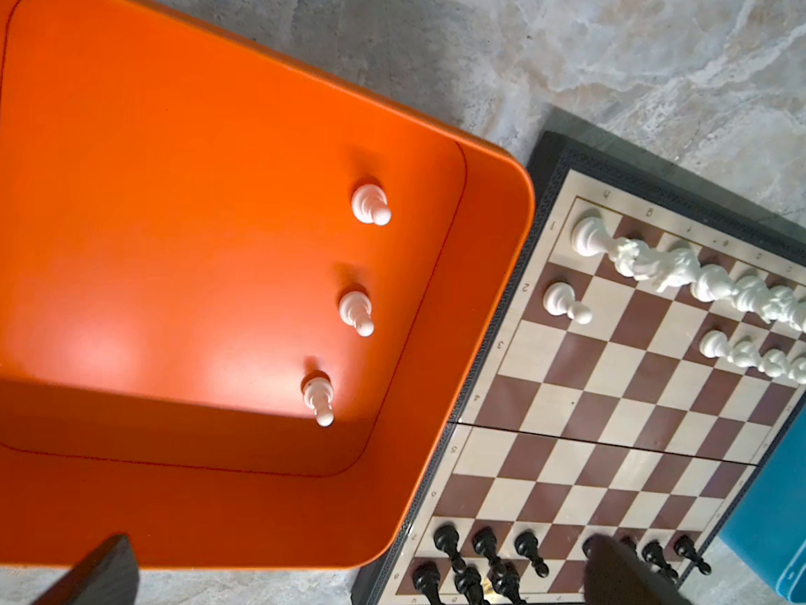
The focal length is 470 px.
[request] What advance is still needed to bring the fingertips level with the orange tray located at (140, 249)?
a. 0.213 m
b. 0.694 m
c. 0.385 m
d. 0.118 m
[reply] d. 0.118 m
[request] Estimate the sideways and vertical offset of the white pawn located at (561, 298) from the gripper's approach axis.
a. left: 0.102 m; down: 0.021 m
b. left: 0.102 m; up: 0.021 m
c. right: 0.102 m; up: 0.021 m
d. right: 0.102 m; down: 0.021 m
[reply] d. right: 0.102 m; down: 0.021 m
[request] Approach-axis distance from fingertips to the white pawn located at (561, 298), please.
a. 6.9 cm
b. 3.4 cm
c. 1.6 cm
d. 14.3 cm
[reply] d. 14.3 cm
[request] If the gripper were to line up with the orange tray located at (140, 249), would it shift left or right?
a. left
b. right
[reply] a. left
